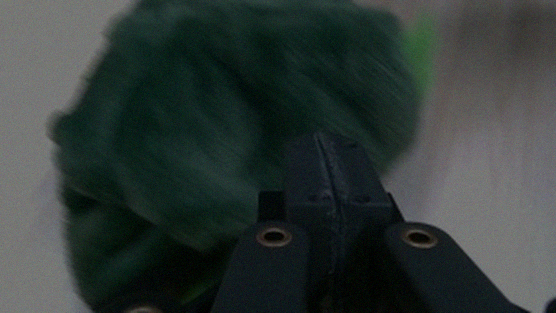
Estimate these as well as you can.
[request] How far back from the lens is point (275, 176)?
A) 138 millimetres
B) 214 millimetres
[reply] A) 138 millimetres
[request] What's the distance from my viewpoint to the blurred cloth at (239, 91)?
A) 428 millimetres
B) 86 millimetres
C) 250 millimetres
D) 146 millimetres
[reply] D) 146 millimetres
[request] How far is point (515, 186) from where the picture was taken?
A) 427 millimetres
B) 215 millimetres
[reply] B) 215 millimetres
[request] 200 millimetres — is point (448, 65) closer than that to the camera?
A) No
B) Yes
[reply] A) No
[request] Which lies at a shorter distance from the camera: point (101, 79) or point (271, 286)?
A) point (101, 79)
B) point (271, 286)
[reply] B) point (271, 286)
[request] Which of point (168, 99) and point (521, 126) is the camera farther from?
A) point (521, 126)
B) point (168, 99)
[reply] A) point (521, 126)
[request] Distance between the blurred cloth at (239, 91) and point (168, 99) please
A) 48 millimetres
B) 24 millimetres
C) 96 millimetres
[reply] B) 24 millimetres
